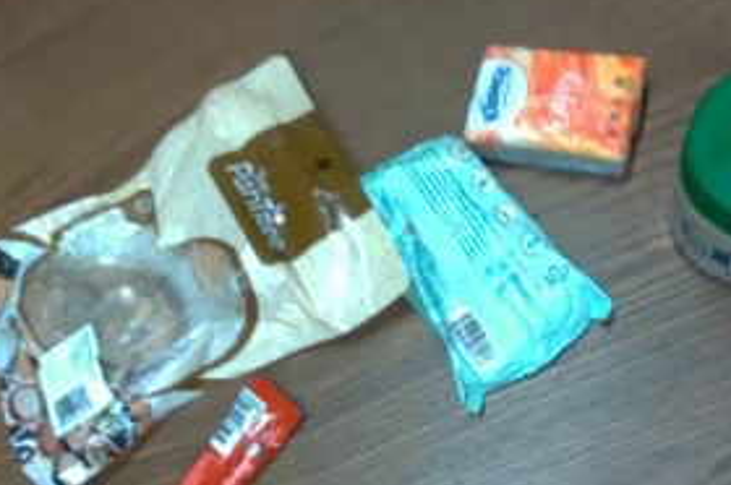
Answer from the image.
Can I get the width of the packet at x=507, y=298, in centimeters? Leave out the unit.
6.5
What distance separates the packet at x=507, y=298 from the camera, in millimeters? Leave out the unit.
382
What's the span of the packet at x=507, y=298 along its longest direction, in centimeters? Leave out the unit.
11.8
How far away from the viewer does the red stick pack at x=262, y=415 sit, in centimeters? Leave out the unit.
41.9
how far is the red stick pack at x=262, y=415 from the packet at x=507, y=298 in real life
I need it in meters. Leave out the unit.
0.132
